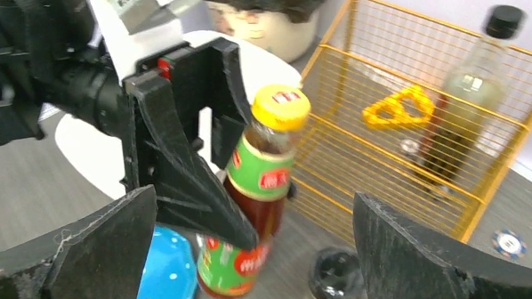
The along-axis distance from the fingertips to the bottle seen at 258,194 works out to 5.2 cm.
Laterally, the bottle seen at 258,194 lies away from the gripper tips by 0.2 cm to the right.
